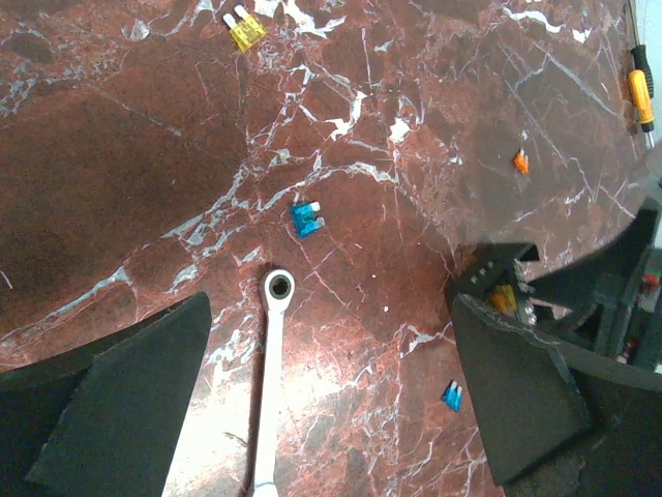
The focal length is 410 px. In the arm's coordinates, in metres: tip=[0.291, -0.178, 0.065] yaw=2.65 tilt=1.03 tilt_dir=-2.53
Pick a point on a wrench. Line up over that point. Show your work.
Wrench: pixel (276, 289)
Spot straight below the gripper: (234, 284)
Gap right in the image ≈ 0.022 m
Gap up in the image ≈ -0.004 m
Image right, in the arm's axes = (cos(yaw), sin(yaw)) = (cos(2.65), sin(2.65)) = (-0.882, 0.472)
Image up, in the arm's axes = (-sin(yaw), cos(yaw)) = (-0.472, -0.882)
Move = gap right × image right + gap up × image up = 0.022 × (-0.882, 0.472) + (-0.004) × (-0.472, -0.882) = (-0.018, 0.014) m
Goal = tip + move = (0.291, -0.178) + (-0.018, 0.014) = (0.273, -0.164) m
Length of the move = √((-0.018)² + 0.014²) = 0.023 m
Lined up already (within 0.02 m)? 0.023 ≥ 0.02, so no
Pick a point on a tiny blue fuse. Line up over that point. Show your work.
Tiny blue fuse: pixel (306, 223)
Spot straight below the gripper: (234, 284)
Gap right in the image ≈ 0.042 m
Gap up in the image ≈ 0.032 m
Image right, in the arm's axes = (cos(yaw), sin(yaw)) = (cos(2.65), sin(2.65)) = (-0.882, 0.472)
Image up, in the arm's axes = (-sin(yaw), cos(yaw)) = (-0.472, -0.882)
Move = gap right × image right + gap up × image up = 0.042 × (-0.882, 0.472) + 0.032 × (-0.472, -0.882) = (-0.052, -0.008) m
Goal = tip + move = (0.291, -0.178) + (-0.052, -0.008) = (0.239, -0.186) m
Length of the move = √((-0.052)² + (-0.008)²) = 0.053 m
Lined up already (within 0.02 m)? 0.053 ≥ 0.02, so no
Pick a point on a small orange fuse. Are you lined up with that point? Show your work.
Small orange fuse: pixel (520, 161)
Spot straight below the gripper: (234, 284)
Gap right in the image ≈ 0.277 m
Gap up in the image ≈ 0.099 m
Image right, in the arm's axes = (cos(yaw), sin(yaw)) = (cos(2.65), sin(2.65)) = (-0.882, 0.472)
Image up, in the arm's axes = (-sin(yaw), cos(yaw)) = (-0.472, -0.882)
Move = gap right × image right + gap up × image up = 0.277 × (-0.882, 0.472) + 0.099 × (-0.472, -0.882) = (-0.291, 0.043) m
Goal = tip + move = (0.291, -0.178) + (-0.291, 0.043) = (0.000, -0.135) m
Length of the move = √((-0.291)² + 0.043²) = 0.294 m
Lined up (within 0.02 m)? 0.294 ≥ 0.02, so no
